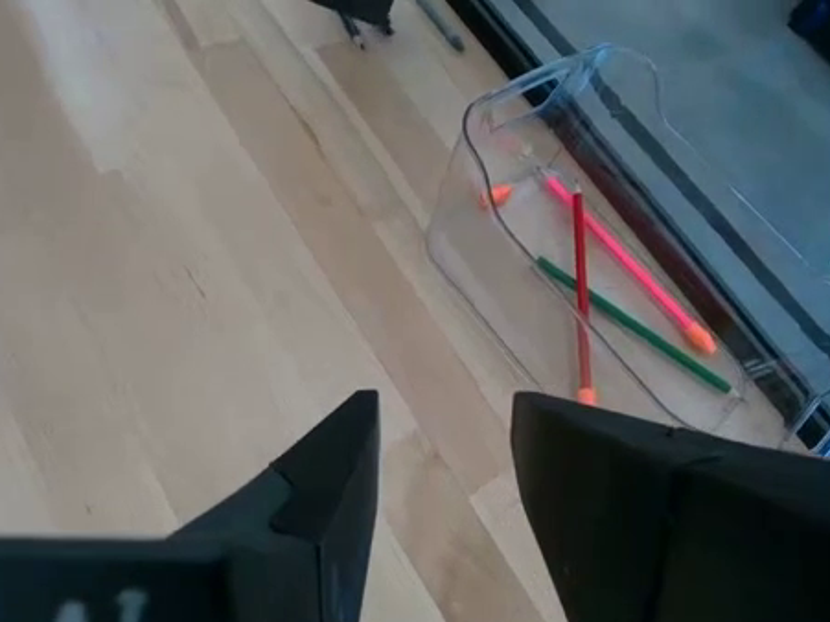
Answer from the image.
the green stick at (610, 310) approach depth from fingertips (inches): 12.0
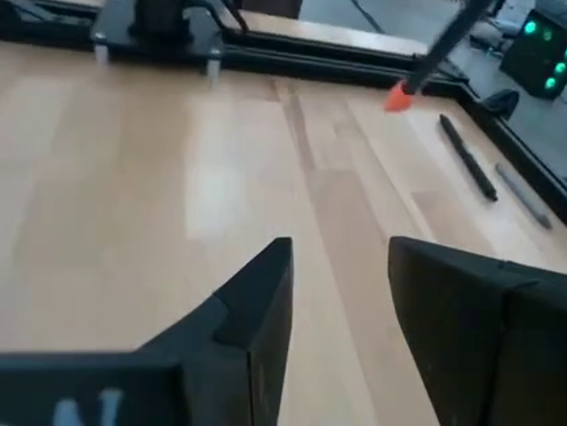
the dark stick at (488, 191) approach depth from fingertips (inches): 11.0
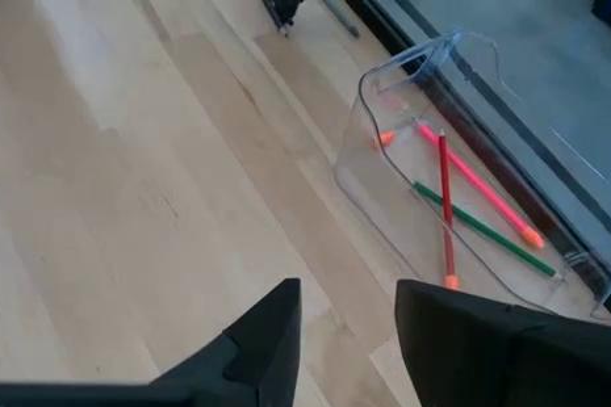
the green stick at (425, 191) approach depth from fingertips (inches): 12.6
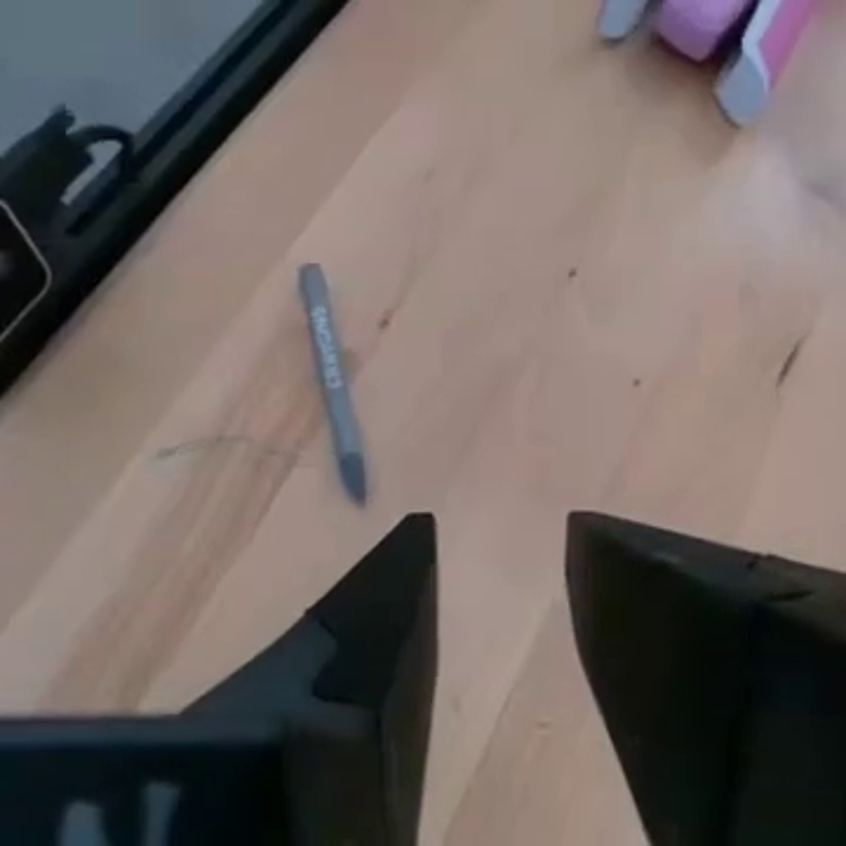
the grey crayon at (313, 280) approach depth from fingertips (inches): 7.1
